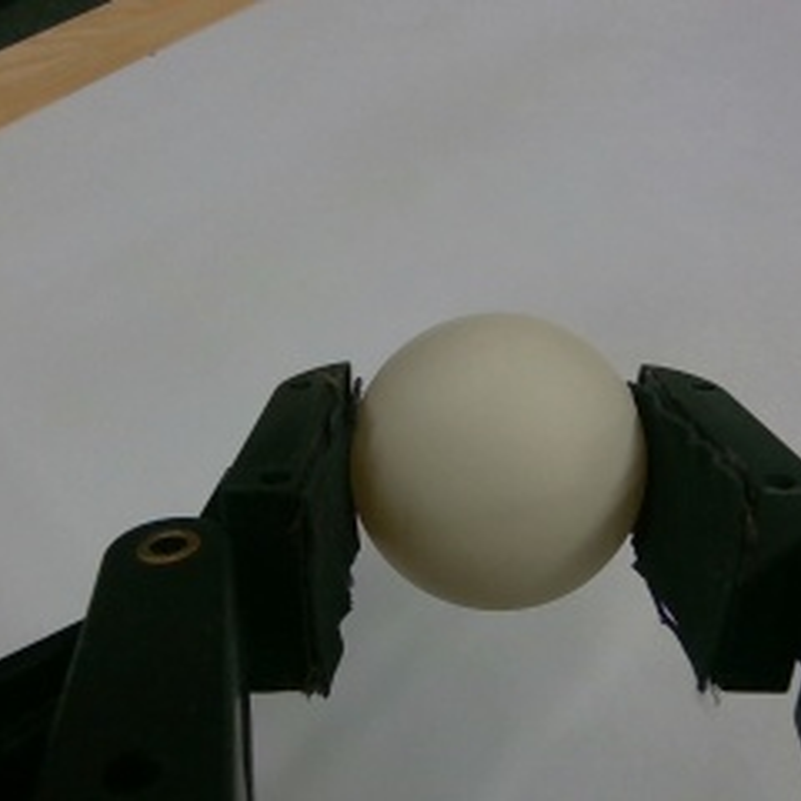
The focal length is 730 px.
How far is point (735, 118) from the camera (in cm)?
33.2
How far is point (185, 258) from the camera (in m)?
0.28
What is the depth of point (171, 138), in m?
0.32
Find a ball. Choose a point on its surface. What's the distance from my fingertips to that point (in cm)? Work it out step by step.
Where the fingertips would meet: pixel (489, 449), depth ~ 11.4 cm
Ball: pixel (498, 432), depth ~ 7.6 cm
Forward = object depth - fingertip depth = 7.6 - 11.4 = -3.8 cm
Right of the fingertips ~ -0.2 cm
Down from the fingertips ~ -0.4 cm
Straight-line distance = sqrt(forward**2 + right**2 + down**2) = sqrt((-3.8)**2 + (-0.2)**2 + (-0.4)**2) = 3.8 cm
